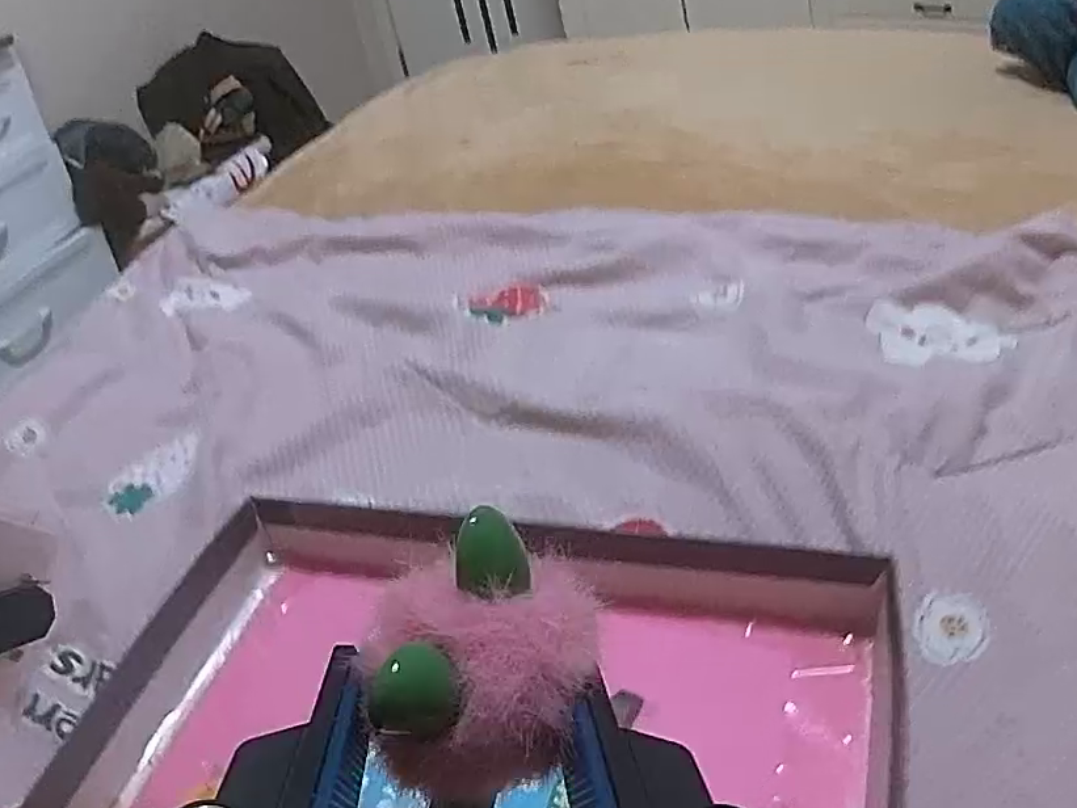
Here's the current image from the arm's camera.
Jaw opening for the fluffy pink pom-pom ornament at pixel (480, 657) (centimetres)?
The fluffy pink pom-pom ornament at pixel (480, 657): about 3 cm.
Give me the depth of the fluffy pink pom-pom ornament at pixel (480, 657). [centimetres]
Estimated at 11 cm.
